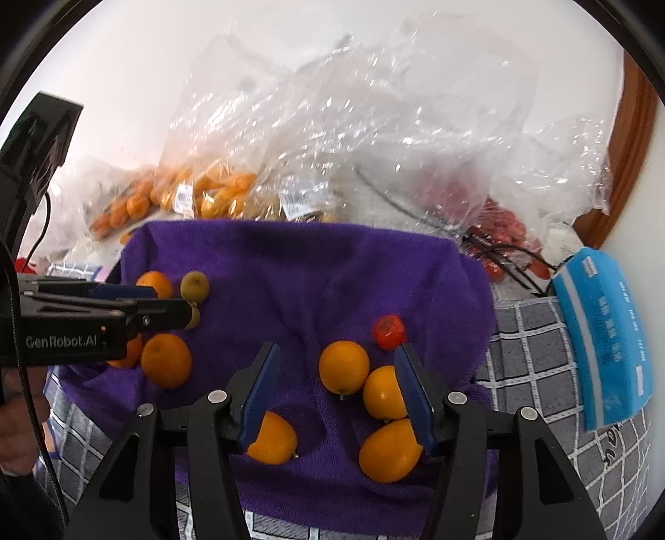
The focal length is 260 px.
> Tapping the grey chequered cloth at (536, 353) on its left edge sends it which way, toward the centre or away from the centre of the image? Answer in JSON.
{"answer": "away from the centre"}
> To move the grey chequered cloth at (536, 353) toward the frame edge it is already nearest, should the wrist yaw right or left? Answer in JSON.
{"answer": "left"}
